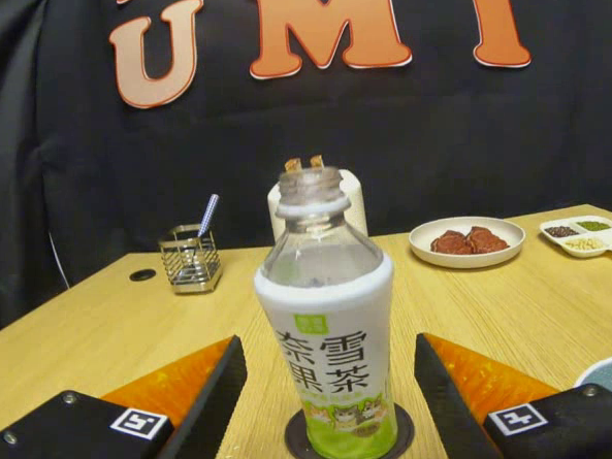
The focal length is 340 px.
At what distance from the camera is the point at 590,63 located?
1.683ft

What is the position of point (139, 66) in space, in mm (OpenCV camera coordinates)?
(-414, -436, 655)

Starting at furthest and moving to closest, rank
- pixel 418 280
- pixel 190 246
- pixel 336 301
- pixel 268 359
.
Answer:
pixel 190 246
pixel 418 280
pixel 268 359
pixel 336 301

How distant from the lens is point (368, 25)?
1.825ft

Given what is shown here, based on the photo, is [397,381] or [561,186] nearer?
[397,381]

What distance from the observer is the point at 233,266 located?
564 mm

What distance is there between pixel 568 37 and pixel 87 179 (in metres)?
1.305

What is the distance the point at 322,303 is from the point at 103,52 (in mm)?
947

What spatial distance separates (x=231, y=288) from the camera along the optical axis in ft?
1.558

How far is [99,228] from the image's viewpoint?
78.4 centimetres

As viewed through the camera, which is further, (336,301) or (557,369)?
(557,369)

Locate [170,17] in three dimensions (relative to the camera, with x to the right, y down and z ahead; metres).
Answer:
(-0.339, -0.566, 0.603)

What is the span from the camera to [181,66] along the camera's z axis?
63.9cm

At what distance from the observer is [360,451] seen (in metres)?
0.136

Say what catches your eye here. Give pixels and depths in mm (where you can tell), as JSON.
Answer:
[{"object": "wooden table", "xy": [569, 299], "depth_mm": 270}, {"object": "white divided tray", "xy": [588, 235], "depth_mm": 381}, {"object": "white container", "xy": [355, 199]}, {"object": "round plate", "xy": [469, 242], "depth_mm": 447}, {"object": "bottle", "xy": [333, 332]}, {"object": "small wire holder", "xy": [189, 258]}]

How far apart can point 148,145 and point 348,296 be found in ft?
2.494

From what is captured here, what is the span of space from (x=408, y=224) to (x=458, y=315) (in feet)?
1.310

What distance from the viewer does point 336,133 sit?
0.638 m
